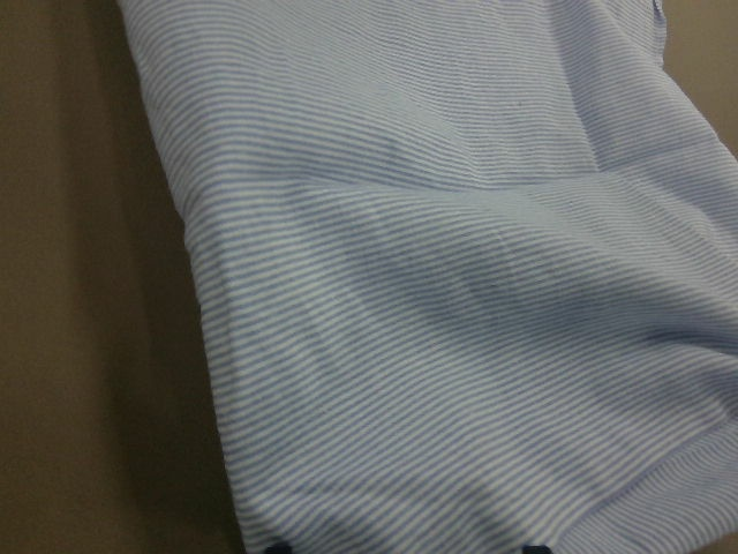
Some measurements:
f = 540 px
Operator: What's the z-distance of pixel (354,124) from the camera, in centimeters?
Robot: 16.8 cm from the camera.
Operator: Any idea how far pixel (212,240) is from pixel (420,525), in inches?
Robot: Close to 3.7 in.
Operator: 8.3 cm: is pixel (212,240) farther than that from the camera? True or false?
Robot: True
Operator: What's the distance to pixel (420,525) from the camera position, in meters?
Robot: It's 0.146 m away.
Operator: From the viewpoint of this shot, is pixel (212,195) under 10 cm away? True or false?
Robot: False
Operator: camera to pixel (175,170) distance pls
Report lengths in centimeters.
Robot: Maybe 14.7 cm.
